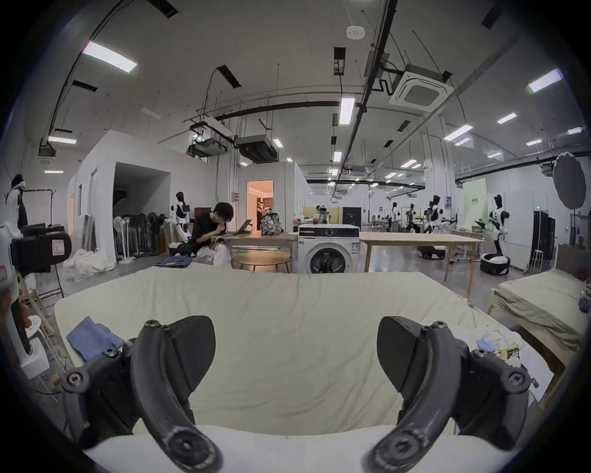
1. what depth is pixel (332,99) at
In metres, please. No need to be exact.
4.61 m
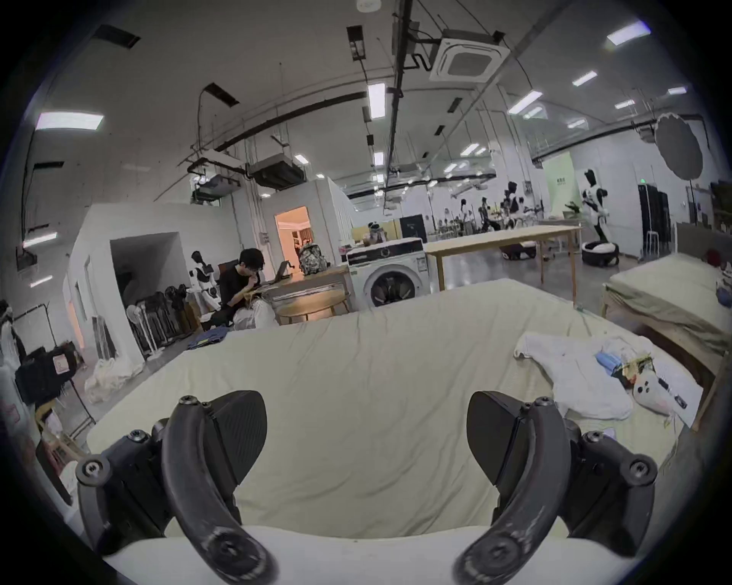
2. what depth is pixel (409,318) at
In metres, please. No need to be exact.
0.90 m
